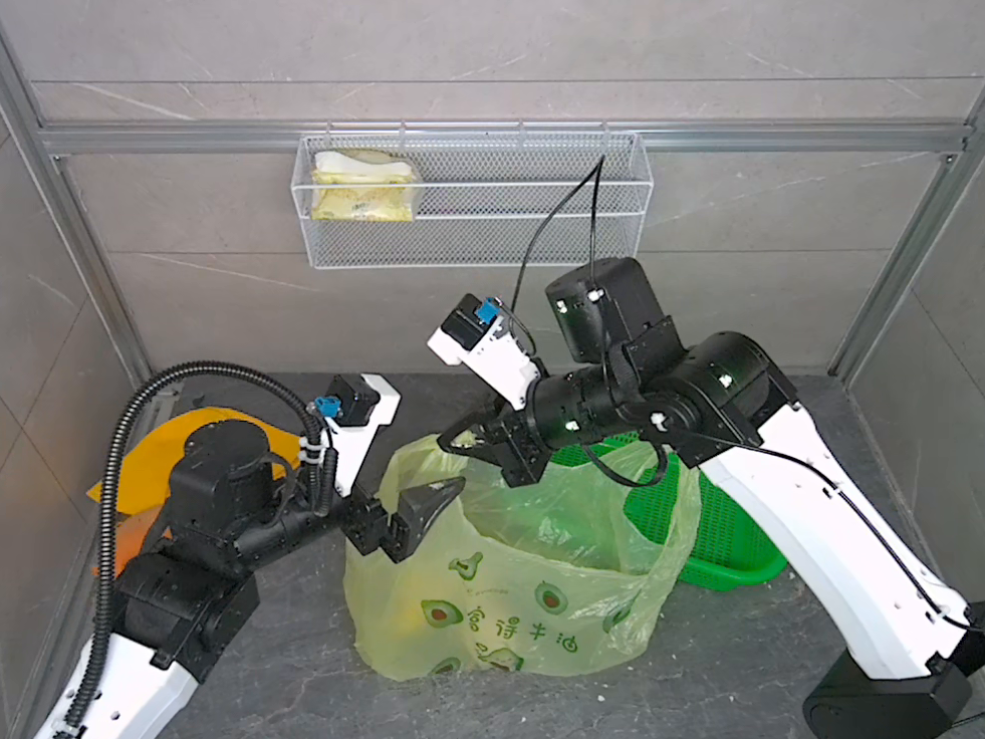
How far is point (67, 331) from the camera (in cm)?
105.2
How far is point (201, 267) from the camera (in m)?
1.109
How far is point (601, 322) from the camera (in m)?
0.508
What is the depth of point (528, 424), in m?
0.573
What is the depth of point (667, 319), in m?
0.515
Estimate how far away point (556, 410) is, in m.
0.560
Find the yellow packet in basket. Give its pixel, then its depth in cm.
(336, 195), 88.0 cm
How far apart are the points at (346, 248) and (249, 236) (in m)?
0.174
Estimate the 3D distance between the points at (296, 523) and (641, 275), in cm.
31.0
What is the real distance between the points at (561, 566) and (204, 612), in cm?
36.5
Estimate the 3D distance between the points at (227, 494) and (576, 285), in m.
0.276
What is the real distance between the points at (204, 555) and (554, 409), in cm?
27.7
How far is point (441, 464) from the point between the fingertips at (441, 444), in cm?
2.0
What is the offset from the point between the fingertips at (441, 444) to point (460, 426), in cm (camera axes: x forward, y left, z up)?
-3.4, -1.7, 1.6
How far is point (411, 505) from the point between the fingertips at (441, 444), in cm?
10.3
